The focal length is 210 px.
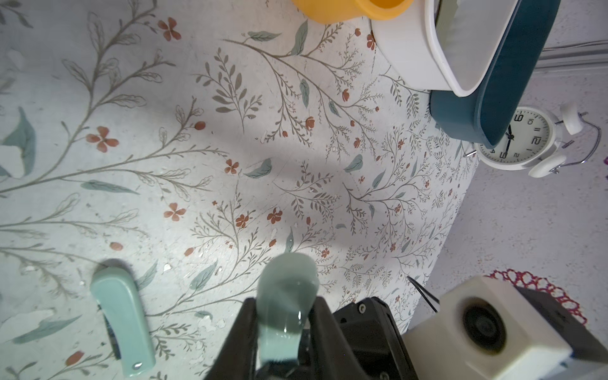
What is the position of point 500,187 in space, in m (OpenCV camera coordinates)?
(0.547, -0.002, 0.549)

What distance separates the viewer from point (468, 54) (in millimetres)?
263

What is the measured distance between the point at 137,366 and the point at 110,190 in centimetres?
14.1

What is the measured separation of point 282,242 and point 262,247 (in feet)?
0.08

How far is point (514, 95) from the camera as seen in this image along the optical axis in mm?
365

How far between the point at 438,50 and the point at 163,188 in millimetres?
248

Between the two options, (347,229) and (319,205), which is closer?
(319,205)

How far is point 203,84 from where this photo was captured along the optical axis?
14.9 cm

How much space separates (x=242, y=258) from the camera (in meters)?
0.21

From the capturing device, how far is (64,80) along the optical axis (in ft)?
0.37

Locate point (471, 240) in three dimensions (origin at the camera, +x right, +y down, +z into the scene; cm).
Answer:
(49.7, 13.2, 57.9)

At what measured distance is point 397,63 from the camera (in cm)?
23.0

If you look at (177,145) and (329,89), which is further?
(329,89)

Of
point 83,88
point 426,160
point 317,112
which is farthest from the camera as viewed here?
point 426,160

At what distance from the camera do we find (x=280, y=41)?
6.62 inches

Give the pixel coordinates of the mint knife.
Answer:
(286, 289)

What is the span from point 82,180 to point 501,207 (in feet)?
2.59

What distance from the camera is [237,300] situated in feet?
0.71
